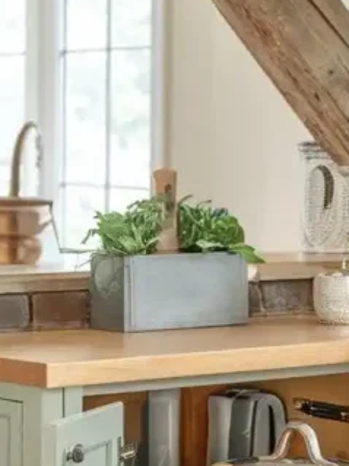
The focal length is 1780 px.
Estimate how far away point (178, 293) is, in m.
3.223
